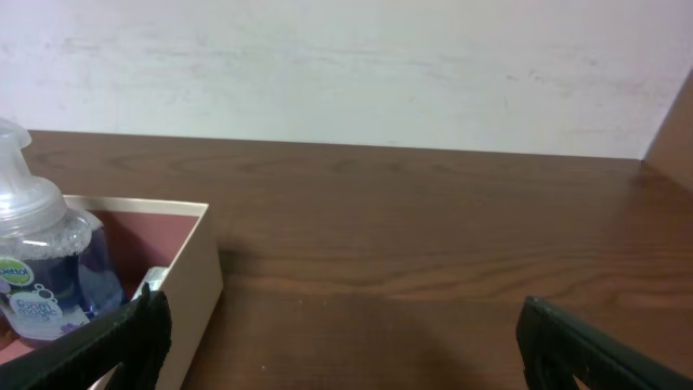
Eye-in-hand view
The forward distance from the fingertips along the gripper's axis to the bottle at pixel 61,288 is 10.7 cm.
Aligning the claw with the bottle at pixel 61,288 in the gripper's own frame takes 18.4 cm left and 7.9 cm down.
